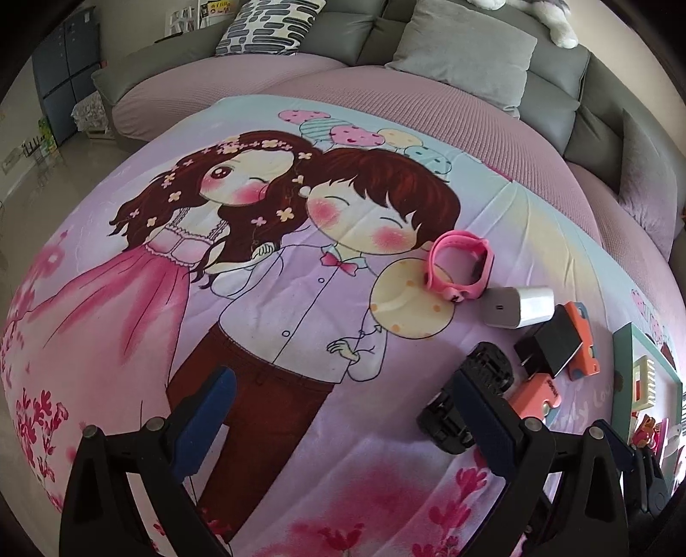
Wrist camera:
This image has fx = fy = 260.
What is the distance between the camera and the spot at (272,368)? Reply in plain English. The spot at (272,368) has a depth from the camera of 13.9 cm.
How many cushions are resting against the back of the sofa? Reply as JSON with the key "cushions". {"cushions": 3}
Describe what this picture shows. A robot gripper reaches over a pastel cloth printed with a cartoon couple, with several small items and toys on its right side and a sofa behind it.
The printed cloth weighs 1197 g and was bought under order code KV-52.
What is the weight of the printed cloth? The printed cloth weighs 1197 g.
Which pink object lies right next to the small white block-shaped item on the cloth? A pink wristband
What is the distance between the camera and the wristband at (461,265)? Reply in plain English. From the lens, the wristband at (461,265) is about 18.9 cm away.
